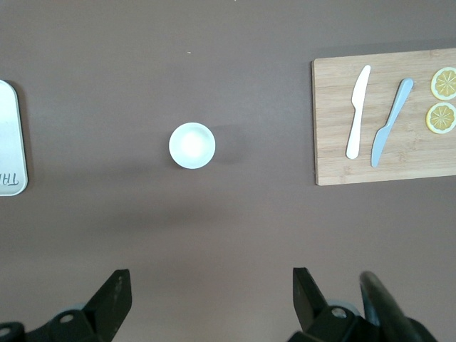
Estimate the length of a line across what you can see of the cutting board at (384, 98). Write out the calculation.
Actual size: about 23.8 cm
Opposite edges: (381, 54), (390, 180)
Size in pixels = sqrt((390 - 381)^2 + (180 - 54)^2) = 126 px
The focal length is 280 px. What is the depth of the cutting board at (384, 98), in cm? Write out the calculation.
Depth = focal length * actual size / size in pixels = 280 * 23.8 / 126 = 52.9 cm
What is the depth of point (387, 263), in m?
0.574
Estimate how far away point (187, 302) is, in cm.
58.1
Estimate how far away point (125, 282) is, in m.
0.142
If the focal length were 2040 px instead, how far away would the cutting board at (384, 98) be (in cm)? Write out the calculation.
Depth = focal length * actual size / size in pixels = 2040 * 23.8 / 126 = 385.3 cm
